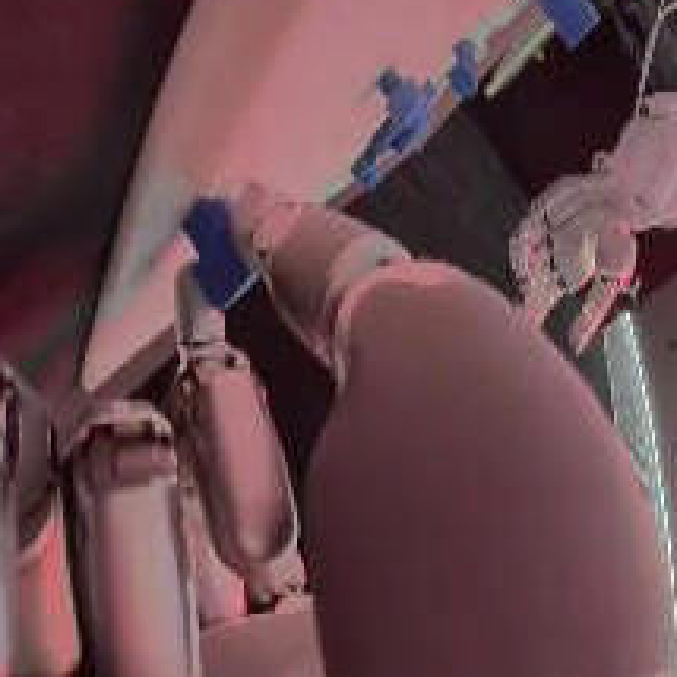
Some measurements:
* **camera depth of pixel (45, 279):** 0.094 meters
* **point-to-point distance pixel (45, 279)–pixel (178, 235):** 0.050 meters
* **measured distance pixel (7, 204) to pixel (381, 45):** 0.100 meters
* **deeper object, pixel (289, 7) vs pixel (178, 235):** pixel (178, 235)
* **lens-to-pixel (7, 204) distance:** 0.065 meters
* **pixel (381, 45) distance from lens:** 0.113 meters
